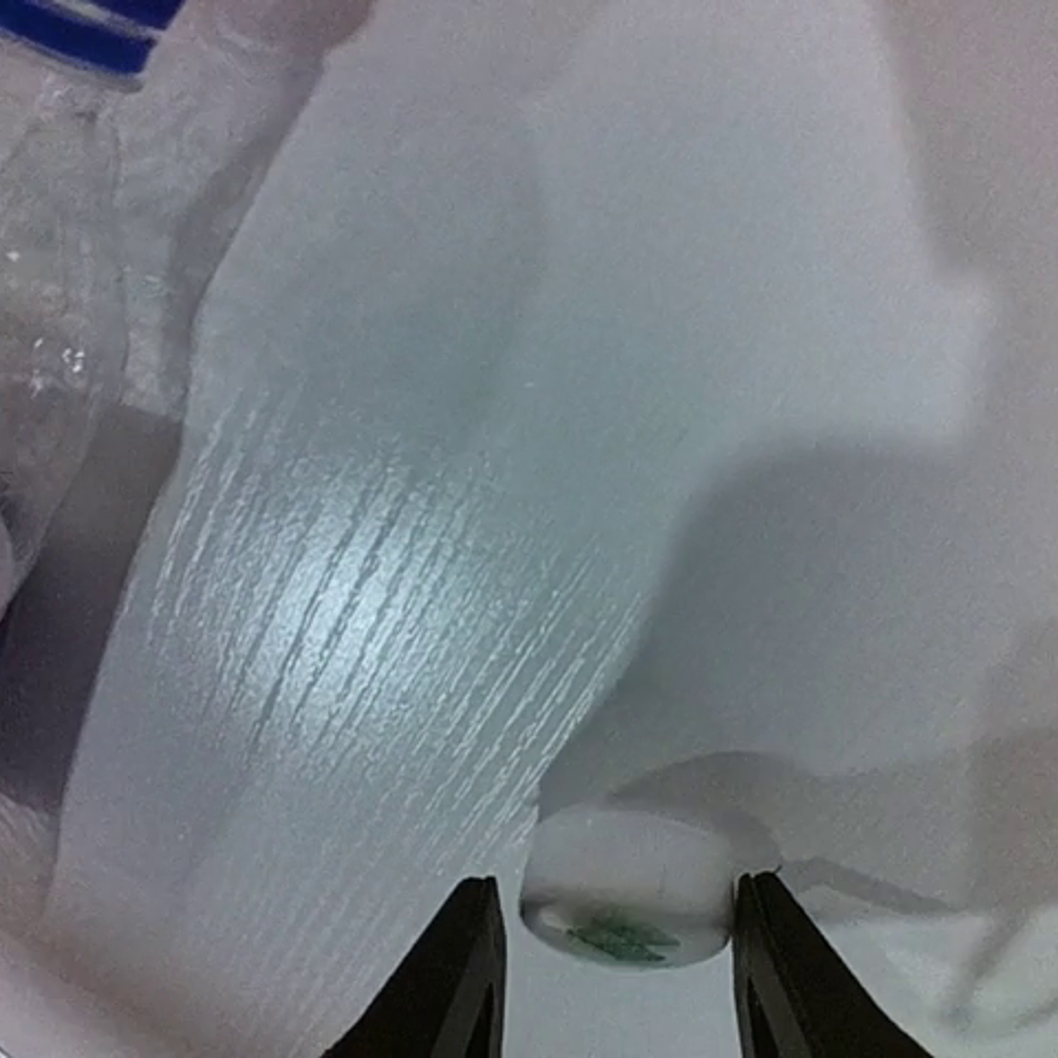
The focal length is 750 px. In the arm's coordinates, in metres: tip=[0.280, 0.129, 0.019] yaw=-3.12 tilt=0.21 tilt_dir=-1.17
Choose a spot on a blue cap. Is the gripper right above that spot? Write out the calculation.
Blue cap: pixel (115, 45)
Going straight down, the gripper lands at: (616, 914)
Error right in the picture ≈ -0.048 m
Error up in the picture ≈ 0.109 m
Picture right, in the arm's axes = (cos(yaw), sin(yaw)) = (cos(-3.12), sin(-3.12)) = (-1.000, -0.022)
Picture up, in the arm's axes = (-sin(yaw), cos(yaw)) = (0.022, -1.000)
Move = error right × picture right + error up × picture up = -0.048 × (-1.000, -0.022) + 0.109 × (0.022, -1.000) = (0.050, -0.108) m
Target = tip + move = (0.280, 0.129) + (0.050, -0.108) = (0.330, 0.021) m
Length of the move = √(0.050² + (-0.108)²) = 0.119 m
Lined up (within 0.02 m)? 0.119 ≥ 0.02, so no
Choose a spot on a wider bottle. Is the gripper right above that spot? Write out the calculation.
Wider bottle: pixel (14, 336)
Going straight down, the gripper lands at: (616, 914)
Error right in the picture ≈ -0.098 m
Error up in the picture ≈ 0.084 m
Picture right, in the arm's axes = (cos(yaw), sin(yaw)) = (cos(-3.12), sin(-3.12)) = (-1.000, -0.022)
Picture up, in the arm's axes = (-sin(yaw), cos(yaw)) = (0.022, -1.000)
Move = error right × picture right + error up × picture up = -0.098 × (-1.000, -0.022) + 0.084 × (0.022, -1.000) = (0.100, -0.082) m
Target = tip + move = (0.280, 0.129) + (0.100, -0.082) = (0.380, 0.047) m
Length of the move = √(0.100² + (-0.082)²) = 0.129 m
Lined up (within 0.02 m)? 0.129 ≥ 0.02, so no
